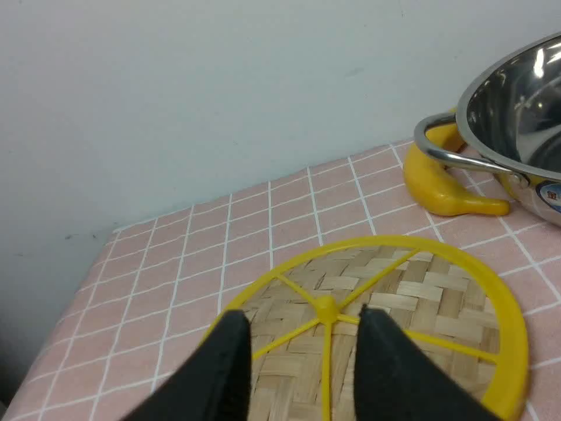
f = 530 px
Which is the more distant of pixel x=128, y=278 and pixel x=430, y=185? pixel x=128, y=278
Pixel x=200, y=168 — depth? 60.7 centimetres
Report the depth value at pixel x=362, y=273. 38.0 centimetres
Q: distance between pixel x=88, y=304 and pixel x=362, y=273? 28.2 centimetres
